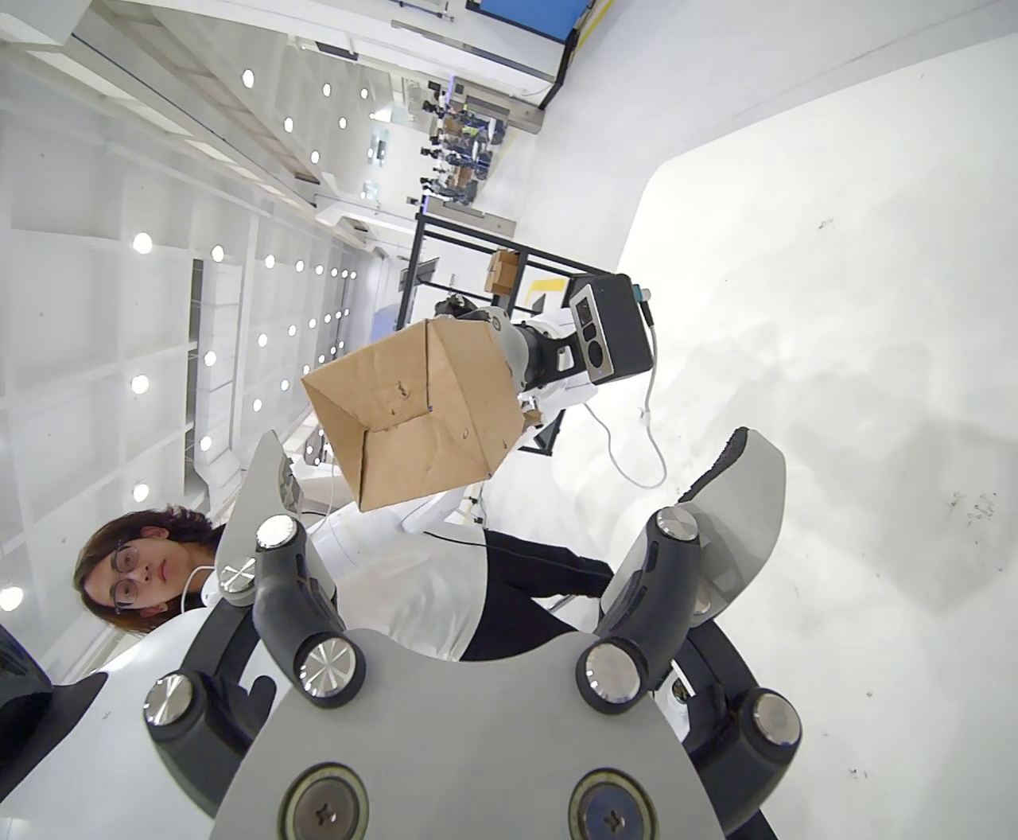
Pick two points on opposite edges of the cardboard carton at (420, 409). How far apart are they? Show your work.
Real size ≈ 8.0 cm
Edge pixels: (388, 337), (455, 487)
Apparent size = √((455 - 388)² + (487 - 337)²) = 164 px
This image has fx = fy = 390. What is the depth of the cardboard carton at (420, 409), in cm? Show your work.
Distance = focal length · real size / apparent size = 390 · 8.0 / 164 = 19.0 cm
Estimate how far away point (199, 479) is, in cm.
452.9
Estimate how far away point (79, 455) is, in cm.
306.2
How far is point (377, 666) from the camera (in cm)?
6.0
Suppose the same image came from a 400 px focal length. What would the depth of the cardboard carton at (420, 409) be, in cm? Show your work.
Distance = focal length · real size / apparent size = 400 · 8.0 / 164 = 19.5 cm
